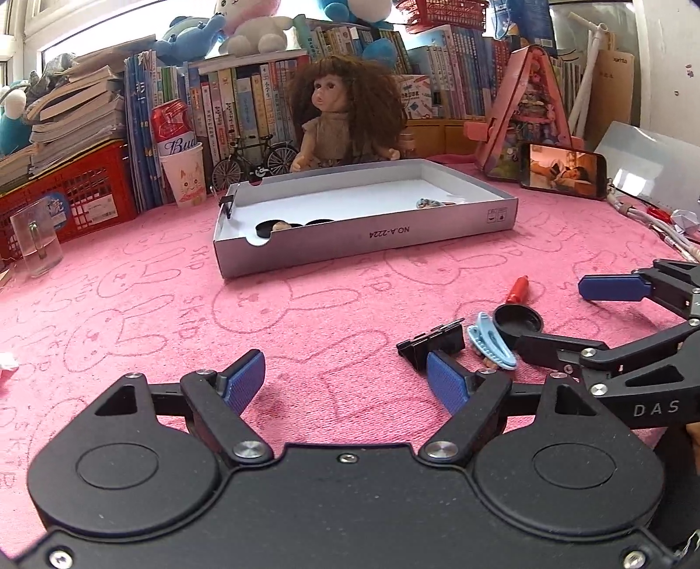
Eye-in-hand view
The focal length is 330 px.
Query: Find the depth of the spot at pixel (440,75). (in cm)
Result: 59.0
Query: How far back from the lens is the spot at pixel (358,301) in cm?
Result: 22.8
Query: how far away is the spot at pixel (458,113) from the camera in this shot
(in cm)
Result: 64.2
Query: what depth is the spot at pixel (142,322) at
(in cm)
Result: 21.9
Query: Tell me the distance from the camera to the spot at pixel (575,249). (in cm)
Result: 27.9
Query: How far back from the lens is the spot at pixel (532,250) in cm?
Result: 28.4
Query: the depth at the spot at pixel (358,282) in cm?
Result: 24.9
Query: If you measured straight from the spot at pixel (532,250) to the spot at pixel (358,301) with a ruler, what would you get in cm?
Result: 18.8
